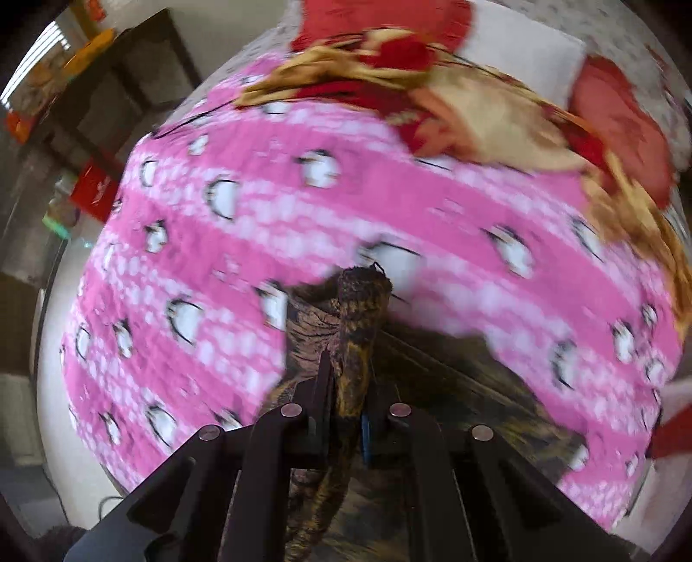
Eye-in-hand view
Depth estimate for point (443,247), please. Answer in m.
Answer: 0.200 meters
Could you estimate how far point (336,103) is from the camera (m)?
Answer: 0.239 meters
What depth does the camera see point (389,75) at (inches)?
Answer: 8.7 inches
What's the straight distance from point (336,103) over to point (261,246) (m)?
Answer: 0.177 meters
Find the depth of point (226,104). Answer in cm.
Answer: 28.5 centimeters
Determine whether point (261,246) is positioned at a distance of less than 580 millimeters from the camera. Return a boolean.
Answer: True
